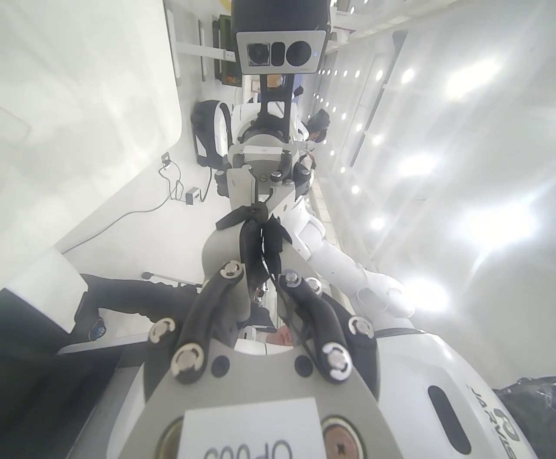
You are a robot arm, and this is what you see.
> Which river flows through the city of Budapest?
The Danube
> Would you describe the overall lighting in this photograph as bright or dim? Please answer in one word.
Bright
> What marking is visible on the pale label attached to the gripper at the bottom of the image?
The label bears dark printed characters that appear upside down.
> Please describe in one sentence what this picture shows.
The picture shows a gripper with dark linked fingers in the foreground, with other robotic equipment beyond it in a white indoor space that appears turned on its side.
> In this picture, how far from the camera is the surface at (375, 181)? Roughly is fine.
The surface at (375, 181) lies at roughly 4.9 m from the camera.
